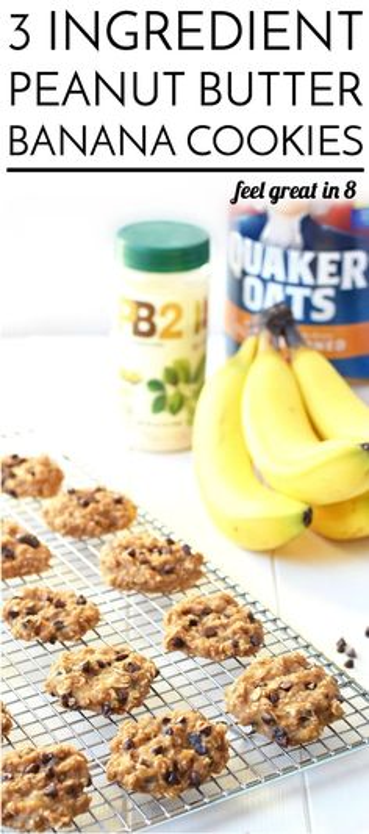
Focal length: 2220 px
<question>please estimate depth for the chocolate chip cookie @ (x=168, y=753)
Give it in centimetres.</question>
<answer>121.7</answer>
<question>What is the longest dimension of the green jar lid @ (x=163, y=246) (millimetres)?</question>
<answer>63</answer>
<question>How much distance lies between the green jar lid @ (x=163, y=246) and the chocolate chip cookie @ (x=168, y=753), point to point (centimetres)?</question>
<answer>44.0</answer>
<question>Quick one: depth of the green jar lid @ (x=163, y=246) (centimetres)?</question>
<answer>153.7</answer>
